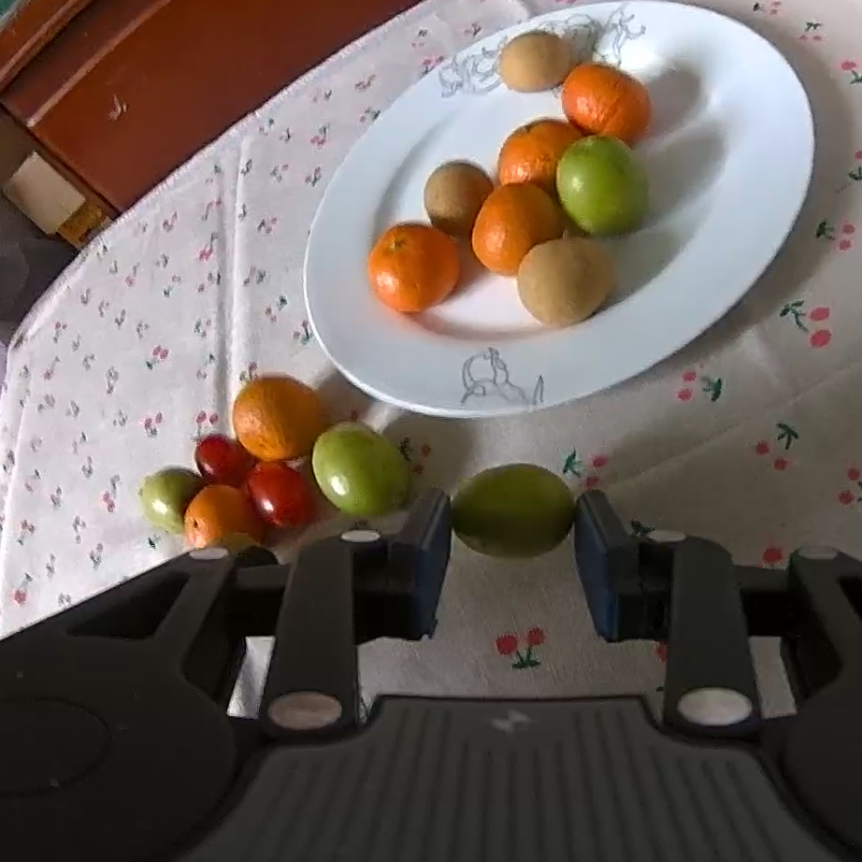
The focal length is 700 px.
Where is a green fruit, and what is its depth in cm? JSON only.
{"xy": [514, 510], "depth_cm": 13.8}
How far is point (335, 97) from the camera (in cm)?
38.1
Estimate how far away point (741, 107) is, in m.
0.233
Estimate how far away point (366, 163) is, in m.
0.307
